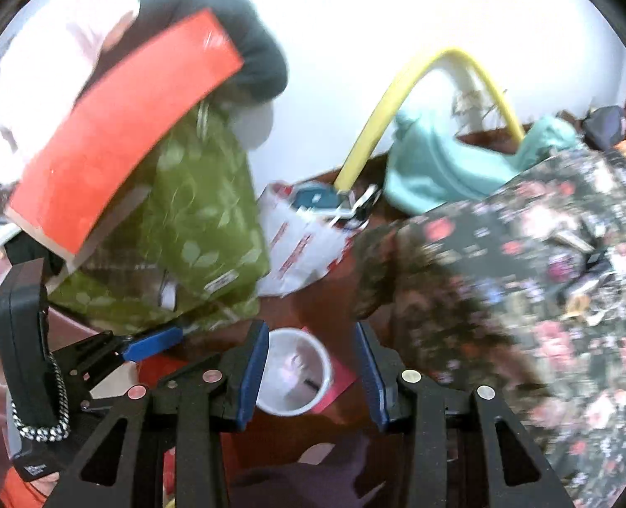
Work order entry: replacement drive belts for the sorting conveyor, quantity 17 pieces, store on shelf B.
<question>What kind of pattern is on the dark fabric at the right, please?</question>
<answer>A floral print</answer>
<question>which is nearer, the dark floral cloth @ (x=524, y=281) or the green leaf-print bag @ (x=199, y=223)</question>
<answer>The dark floral cloth.</answer>
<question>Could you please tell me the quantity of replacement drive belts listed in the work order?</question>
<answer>The work order lists 17 pieces.</answer>
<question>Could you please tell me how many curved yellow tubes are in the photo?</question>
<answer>Just one</answer>
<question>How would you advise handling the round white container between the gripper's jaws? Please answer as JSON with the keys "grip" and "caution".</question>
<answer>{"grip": "close gently on opposite sides of the rim", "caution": "keep it upright in case something is inside"}</answer>
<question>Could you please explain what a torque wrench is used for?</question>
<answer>A torque wrench is used to tighten a nut or bolt to a specific torque.</answer>
